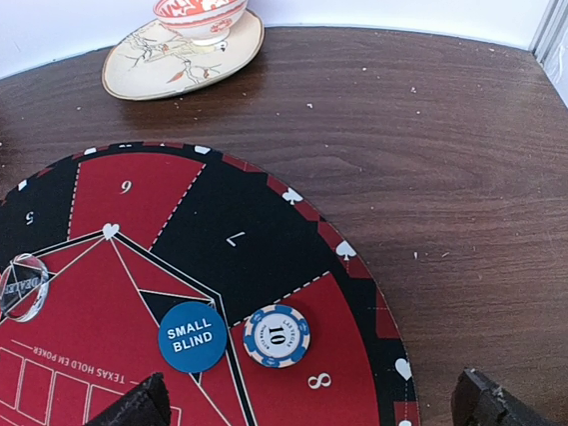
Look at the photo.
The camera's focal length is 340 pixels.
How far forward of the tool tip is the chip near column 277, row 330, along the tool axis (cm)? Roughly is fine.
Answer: 9 cm
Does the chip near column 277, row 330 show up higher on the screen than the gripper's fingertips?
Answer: Yes
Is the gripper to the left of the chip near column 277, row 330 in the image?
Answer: No
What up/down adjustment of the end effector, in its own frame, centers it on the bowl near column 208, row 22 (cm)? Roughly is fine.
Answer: Up: 15 cm
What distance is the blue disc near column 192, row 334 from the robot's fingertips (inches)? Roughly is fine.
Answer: 5 in
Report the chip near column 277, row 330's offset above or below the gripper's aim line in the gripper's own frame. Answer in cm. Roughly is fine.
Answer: Down: 6 cm
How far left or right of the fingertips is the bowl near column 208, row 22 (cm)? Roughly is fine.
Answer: Left: 11 cm
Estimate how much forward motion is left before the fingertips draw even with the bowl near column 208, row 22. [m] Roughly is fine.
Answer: 0.30 m
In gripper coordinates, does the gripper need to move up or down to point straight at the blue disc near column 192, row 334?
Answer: Down
